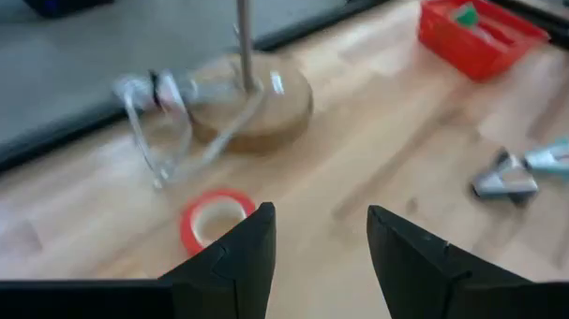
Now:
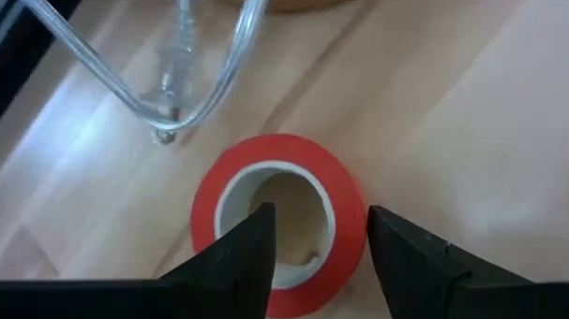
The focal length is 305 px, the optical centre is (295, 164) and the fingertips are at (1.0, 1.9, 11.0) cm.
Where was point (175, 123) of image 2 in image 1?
[169, 178]
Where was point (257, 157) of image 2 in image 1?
[218, 197]
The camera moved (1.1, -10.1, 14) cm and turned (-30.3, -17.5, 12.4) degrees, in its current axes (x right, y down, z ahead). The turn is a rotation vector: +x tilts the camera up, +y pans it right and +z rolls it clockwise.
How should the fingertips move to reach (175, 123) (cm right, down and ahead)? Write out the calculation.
In image 1: (169, 178)
Lens distortion: small
With the camera's turn undone = (169, 178) rotated by (30.3, 17.5, -12.4) degrees = (251, 29)
Disparity in y = 29 − 123 = -94 px
Pixels from centre = 29 − 164 = -135 px
Depth = (focal length × move down − pixels from centre × move ahead) ÷ disparity = (305 × (-10.1) − (-135) × 14) ÷ (-94) = (-3080.5 − (-1890)) ÷ (-94) = -1190.5 ÷ (-94) = 12.7 cm
Right of the camera = (x − centre x) × depth ÷ focal length = (175 − 295) × 12.7 ÷ 305 = -5.0 cm
Down from the camera = (y − centre y) × depth ÷ focal length = (123 − 164) × 12.7 ÷ 305 = -1.7 cm
From the fingertips = (right, down, depth) − fingertips = (-5.0, -1.7, 12.7) − (1.0, 1.9, 11.0) = (-6.0, -3.6, 1.7) cm
Between the fingers? no
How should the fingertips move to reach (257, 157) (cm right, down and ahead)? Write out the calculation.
In image 1: (218, 197)
Lens distortion: small
With the camera's turn undone = (218, 197) rotated by (30.3, 17.5, -12.4) degrees = (303, 36)
Disparity in y = 36 − 157 = -121 px
Pixels from centre = 36 − 164 = -128 px
Depth = (focal length × move down − pixels from centre × move ahead) ÷ disparity = (305 × (-10.1) − (-128) × 14) ÷ (-121) = (-3080.5 − (-1792)) ÷ (-121) = -1288.5 ÷ (-121) = 10.6 cm
Right of the camera = (x − centre x) × depth ÷ focal length = (257 − 295) × 10.6 ÷ 305 = -1.3 cm
Down from the camera = (y − centre y) × depth ÷ focal length = (157 − 164) × 10.6 ÷ 305 = -0.2 cm
From the fingertips = (right, down, depth) − fingertips = (-1.3, -0.2, 10.6) − (1.0, 1.9, 11.0) = (-2.3, -2.1, -0.4) cm
Between the fingers? no
